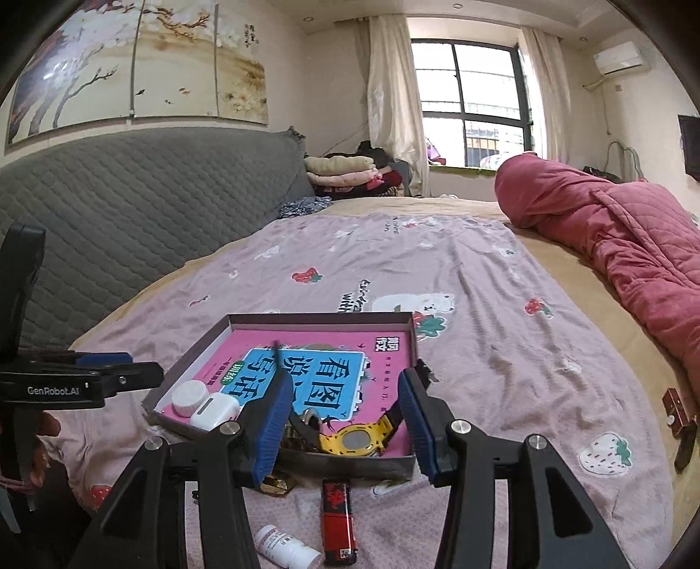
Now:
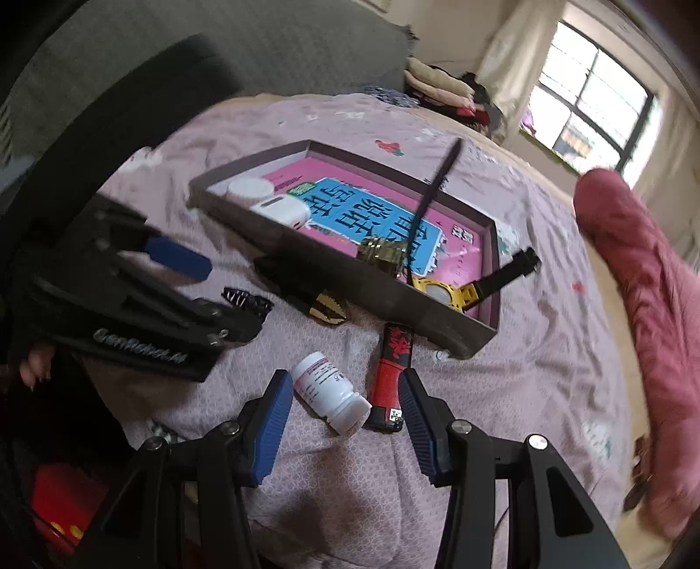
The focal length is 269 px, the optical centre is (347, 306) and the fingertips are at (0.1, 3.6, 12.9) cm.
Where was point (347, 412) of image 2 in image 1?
[299, 564]
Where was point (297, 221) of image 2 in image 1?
[229, 417]
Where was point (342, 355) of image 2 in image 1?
[297, 516]
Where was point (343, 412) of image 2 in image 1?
[296, 564]
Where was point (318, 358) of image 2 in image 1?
[267, 530]
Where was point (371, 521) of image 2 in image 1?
out of view
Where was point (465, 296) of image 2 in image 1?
[382, 429]
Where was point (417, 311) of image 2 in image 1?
[346, 464]
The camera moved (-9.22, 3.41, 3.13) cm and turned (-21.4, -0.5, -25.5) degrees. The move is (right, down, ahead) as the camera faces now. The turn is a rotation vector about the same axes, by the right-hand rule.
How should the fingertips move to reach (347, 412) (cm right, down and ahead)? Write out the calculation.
Match in image 1: (299, 564)
Lens distortion: too large to triangulate
Depth ≈ 13.6 cm
Right of the camera ≈ 0.0 cm
Down from the camera ≈ 5.6 cm
From the fingertips = (right, down, depth) - fingertips = (0.0, 5.6, 13.6) - (0.1, 3.6, 12.9) = (-0.1, 2.0, 0.7) cm
Between the fingers? no
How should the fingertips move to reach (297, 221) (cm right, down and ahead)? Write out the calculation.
Match in image 1: (229, 417)
Lens distortion: too large to triangulate
Depth ≈ 22.7 cm
Right of the camera ≈ -4.4 cm
Down from the camera ≈ -7.5 cm
From the fingertips = (right, down, depth) - fingertips = (-4.4, -7.5, 22.7) - (0.1, 3.6, 12.9) = (-4.5, -11.1, 9.8) cm
Between the fingers? no
